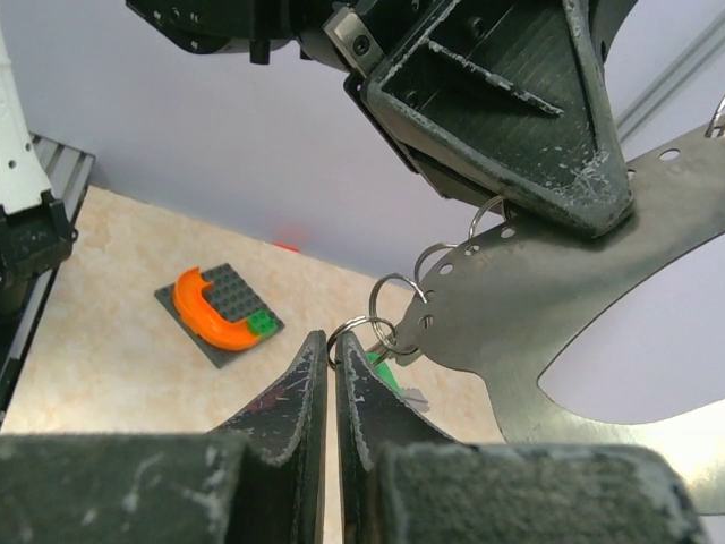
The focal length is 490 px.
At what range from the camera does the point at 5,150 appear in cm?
36.6

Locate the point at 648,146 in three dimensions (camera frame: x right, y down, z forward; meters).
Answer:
(0.456, -0.200, 0.792)

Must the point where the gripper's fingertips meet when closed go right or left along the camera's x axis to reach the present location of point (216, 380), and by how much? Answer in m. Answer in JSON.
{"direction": "left", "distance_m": 0.163}

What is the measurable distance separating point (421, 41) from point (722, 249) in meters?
0.699

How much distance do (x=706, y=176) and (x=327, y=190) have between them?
2.419 feet

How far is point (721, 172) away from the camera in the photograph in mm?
104

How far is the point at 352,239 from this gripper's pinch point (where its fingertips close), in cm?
76.3

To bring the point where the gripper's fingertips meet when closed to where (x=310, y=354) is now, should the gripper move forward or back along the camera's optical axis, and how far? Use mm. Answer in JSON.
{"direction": "back", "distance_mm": 27}

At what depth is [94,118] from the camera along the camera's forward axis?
0.668 m

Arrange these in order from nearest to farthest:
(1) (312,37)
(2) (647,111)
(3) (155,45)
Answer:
(1) (312,37)
(3) (155,45)
(2) (647,111)

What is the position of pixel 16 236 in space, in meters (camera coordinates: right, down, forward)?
(-0.282, -0.029, 0.387)

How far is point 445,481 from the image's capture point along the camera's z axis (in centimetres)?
3.2

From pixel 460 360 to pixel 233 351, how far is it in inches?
21.04

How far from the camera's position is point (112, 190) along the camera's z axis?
0.750 meters

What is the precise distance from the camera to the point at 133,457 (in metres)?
0.032

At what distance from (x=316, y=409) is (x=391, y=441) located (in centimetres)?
1.9

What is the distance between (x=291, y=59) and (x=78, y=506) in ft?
2.310

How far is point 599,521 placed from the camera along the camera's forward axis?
3.1 cm

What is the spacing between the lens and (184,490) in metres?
0.031

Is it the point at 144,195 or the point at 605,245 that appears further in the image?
the point at 144,195

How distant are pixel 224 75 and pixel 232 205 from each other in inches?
8.57

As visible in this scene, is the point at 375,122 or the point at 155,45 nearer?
the point at 375,122

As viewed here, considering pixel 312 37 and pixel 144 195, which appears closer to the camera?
pixel 312 37

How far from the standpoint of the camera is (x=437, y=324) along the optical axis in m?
0.122

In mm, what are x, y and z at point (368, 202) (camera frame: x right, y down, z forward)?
(10, -121, 854)

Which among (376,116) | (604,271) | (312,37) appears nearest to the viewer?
(604,271)

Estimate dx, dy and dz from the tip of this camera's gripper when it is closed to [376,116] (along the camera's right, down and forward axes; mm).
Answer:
(13, -72, 11)
